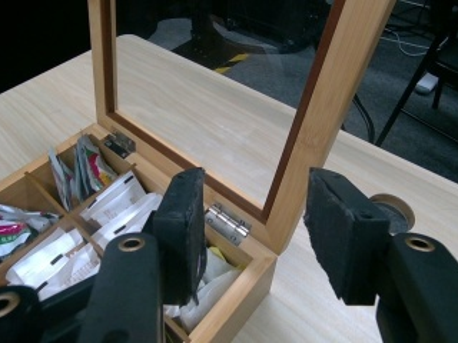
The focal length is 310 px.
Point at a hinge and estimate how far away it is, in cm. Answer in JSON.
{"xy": [223, 222], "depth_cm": 24.1}
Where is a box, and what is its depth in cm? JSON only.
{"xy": [252, 246], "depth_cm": 22.7}
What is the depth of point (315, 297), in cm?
27.5
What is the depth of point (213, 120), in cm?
22.8
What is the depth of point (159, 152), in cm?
27.2
